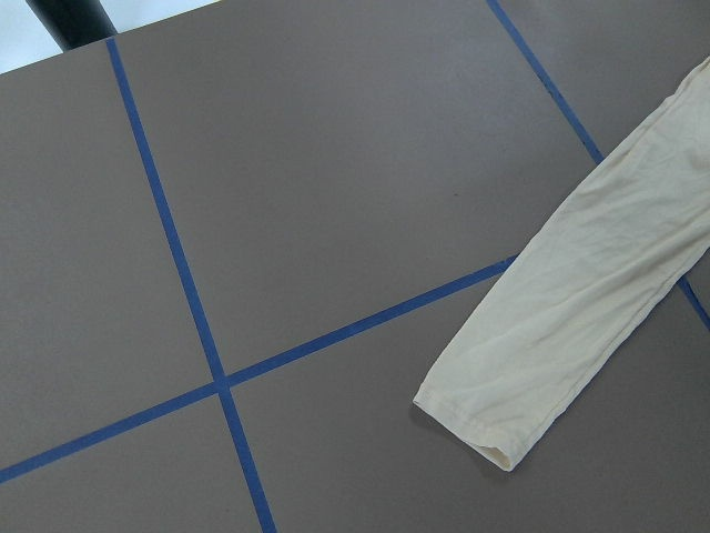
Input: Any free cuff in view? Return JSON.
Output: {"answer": true}
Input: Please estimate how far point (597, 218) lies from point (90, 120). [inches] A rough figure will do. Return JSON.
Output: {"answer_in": 20}
